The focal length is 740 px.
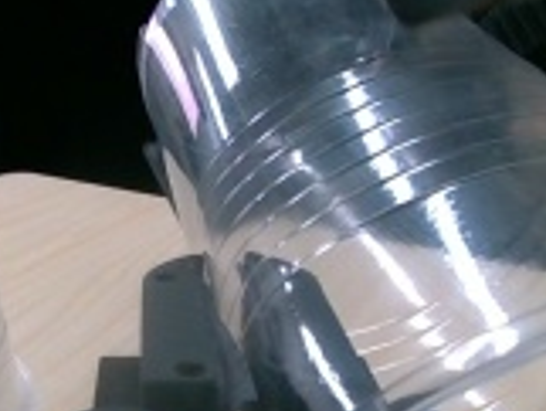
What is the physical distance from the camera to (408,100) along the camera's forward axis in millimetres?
97

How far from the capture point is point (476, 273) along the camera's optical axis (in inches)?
3.11

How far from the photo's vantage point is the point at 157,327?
0.089m

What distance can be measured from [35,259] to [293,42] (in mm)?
403

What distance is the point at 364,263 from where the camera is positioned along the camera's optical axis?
0.278 feet

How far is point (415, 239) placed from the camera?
3.30 inches

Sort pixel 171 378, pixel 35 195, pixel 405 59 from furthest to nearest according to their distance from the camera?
pixel 35 195
pixel 405 59
pixel 171 378

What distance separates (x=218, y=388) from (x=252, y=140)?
0.041 metres

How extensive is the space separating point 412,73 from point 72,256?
0.422 metres

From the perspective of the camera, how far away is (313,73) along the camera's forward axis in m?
0.107

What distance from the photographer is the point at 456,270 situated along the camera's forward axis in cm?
8.0

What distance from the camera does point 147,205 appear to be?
59.0cm

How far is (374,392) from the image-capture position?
0.245ft

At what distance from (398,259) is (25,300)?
0.380 meters

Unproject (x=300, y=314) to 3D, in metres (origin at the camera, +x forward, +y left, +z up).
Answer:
(0.085, -0.003, -0.012)

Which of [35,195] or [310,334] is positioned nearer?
[310,334]

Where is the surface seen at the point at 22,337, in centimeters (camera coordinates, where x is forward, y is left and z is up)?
(37.9, 13.6, -7.1)

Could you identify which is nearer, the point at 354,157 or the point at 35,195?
the point at 354,157

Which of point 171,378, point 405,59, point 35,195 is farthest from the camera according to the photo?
point 35,195

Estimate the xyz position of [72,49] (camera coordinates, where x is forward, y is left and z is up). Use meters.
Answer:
(1.193, 0.329, 0.255)
